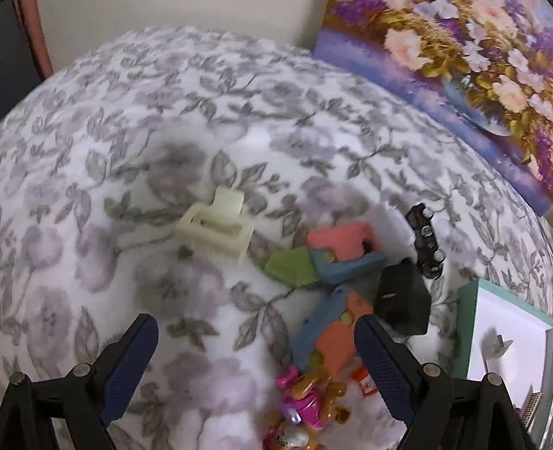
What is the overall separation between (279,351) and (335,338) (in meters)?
0.042

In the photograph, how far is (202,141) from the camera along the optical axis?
0.254m

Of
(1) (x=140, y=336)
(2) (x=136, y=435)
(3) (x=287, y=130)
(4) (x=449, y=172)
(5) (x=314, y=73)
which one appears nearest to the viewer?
(1) (x=140, y=336)

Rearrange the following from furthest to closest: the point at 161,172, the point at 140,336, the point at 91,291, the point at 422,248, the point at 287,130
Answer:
the point at 287,130, the point at 161,172, the point at 422,248, the point at 91,291, the point at 140,336

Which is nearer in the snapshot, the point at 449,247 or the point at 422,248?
the point at 422,248

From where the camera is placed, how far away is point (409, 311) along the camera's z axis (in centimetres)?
15.4

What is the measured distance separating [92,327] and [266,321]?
0.462 feet

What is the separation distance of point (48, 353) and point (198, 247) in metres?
0.169

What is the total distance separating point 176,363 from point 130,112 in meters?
0.300

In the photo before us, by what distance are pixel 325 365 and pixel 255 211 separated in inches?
5.46

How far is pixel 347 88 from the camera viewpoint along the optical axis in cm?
36.1

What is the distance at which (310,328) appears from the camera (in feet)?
0.554

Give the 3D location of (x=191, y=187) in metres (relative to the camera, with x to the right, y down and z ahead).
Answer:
(-0.078, -0.035, 0.226)

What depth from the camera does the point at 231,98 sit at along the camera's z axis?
30.3 centimetres

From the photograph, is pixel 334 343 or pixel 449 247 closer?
pixel 334 343

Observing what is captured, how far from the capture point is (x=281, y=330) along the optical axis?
0.586 feet

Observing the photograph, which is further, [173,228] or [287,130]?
[287,130]

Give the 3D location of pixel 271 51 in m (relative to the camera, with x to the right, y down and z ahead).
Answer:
(-0.002, -0.324, 0.398)

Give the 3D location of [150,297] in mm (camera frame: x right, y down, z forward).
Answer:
(-96, 55, 174)

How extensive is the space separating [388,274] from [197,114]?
0.875 feet

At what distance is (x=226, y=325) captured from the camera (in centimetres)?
17.4

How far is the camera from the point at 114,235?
0.192 meters

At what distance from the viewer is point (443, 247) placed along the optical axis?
0.789 feet
